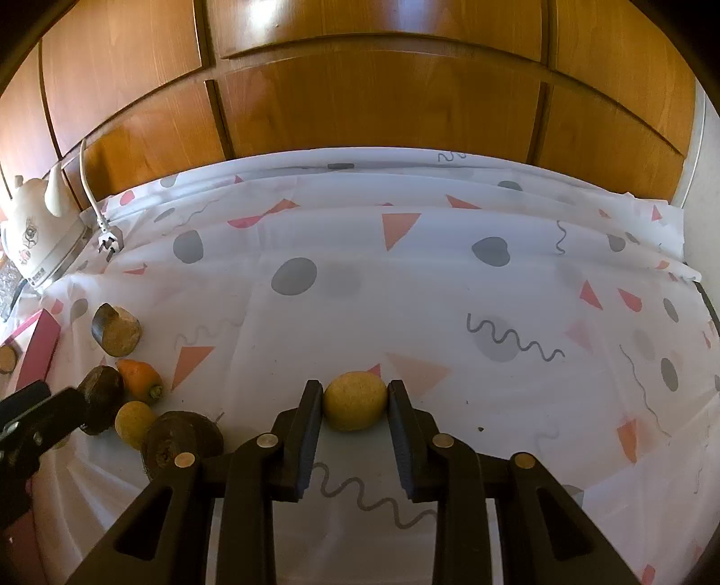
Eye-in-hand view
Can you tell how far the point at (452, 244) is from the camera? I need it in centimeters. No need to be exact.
Roughly 18 centimeters from the viewpoint.
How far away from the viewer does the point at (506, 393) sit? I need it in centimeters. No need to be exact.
That's 12 centimeters.
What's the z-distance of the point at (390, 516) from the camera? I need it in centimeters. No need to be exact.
I'd estimate 9 centimeters.
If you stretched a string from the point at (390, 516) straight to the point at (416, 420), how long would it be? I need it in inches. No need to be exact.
It comes to 2 inches.
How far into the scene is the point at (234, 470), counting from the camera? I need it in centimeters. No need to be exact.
6 centimeters.
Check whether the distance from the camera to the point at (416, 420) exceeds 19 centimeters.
no
